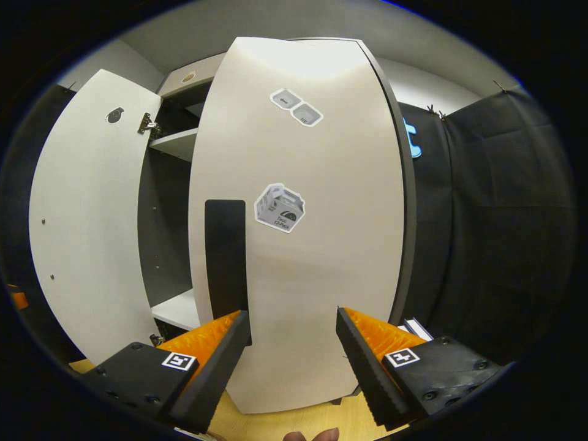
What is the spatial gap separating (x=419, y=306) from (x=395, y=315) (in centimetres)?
90.2

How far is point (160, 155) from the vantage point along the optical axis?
38.0 cm

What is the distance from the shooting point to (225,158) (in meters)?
0.24

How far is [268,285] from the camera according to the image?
241 millimetres

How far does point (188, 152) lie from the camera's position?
1.412 ft

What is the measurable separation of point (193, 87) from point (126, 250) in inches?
17.26

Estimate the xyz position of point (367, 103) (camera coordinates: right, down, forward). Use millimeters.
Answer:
(114, -204, 234)

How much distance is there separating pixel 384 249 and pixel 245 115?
0.29 metres

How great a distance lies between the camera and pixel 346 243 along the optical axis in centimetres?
23.8

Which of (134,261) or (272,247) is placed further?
(134,261)

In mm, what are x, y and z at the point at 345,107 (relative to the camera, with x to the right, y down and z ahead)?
(77, -188, 236)

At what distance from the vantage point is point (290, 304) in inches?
9.48

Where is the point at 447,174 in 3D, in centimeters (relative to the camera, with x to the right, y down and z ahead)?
(86.7, -29.7, 82.9)

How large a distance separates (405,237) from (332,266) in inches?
4.28

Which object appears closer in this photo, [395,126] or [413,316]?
[395,126]

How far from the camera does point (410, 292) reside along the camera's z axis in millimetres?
835

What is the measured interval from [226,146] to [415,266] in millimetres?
998

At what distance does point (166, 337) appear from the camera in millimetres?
338

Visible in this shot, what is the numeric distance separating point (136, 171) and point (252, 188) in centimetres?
29.2

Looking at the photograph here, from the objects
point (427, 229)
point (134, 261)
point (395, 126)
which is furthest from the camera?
point (427, 229)

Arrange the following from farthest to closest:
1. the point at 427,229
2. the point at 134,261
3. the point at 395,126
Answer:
the point at 427,229, the point at 134,261, the point at 395,126

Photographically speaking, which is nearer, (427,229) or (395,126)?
(395,126)

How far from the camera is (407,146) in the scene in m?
0.23
